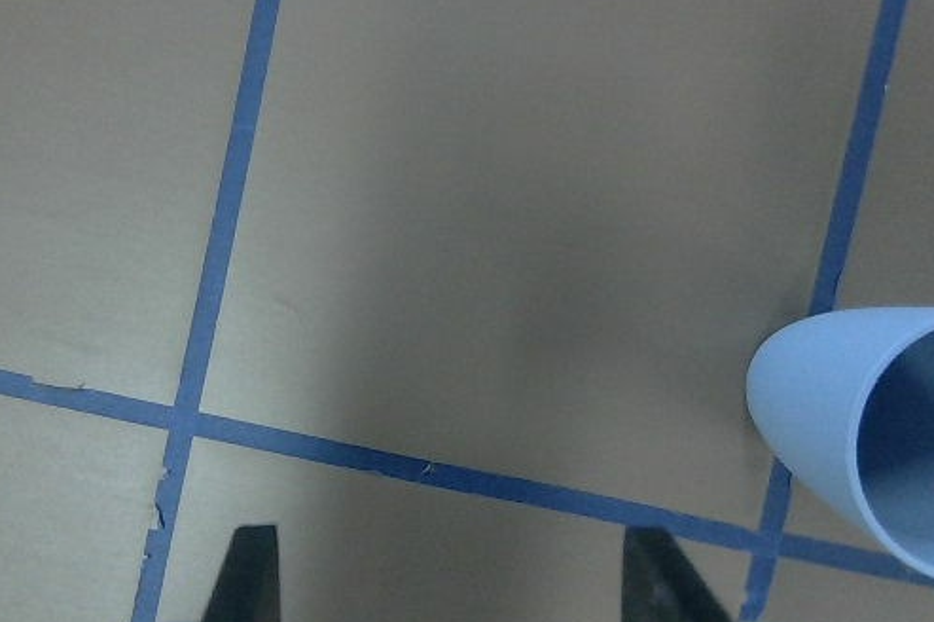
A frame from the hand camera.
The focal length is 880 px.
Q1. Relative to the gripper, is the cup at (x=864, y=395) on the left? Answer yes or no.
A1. no

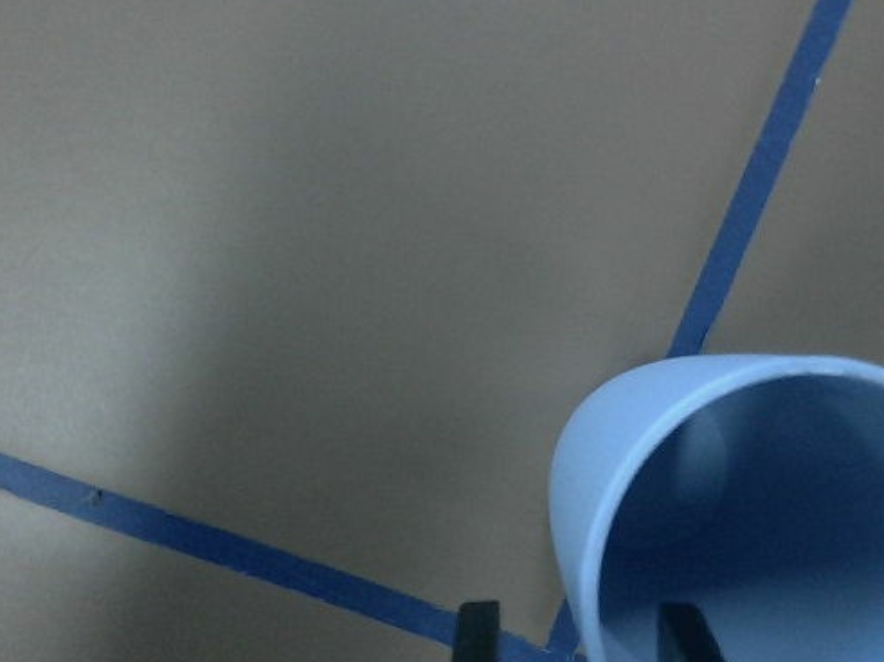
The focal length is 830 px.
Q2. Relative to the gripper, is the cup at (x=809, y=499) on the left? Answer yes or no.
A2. no

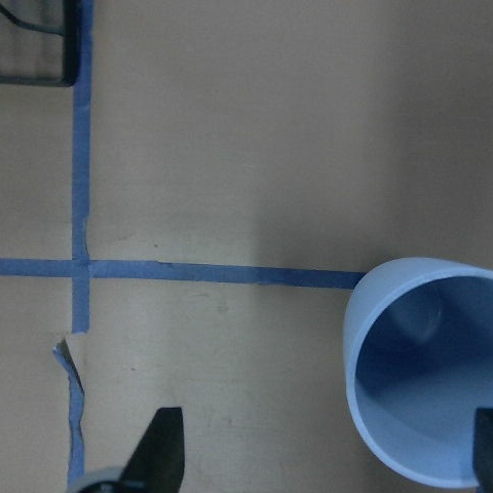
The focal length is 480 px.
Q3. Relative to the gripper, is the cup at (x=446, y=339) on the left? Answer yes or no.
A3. no

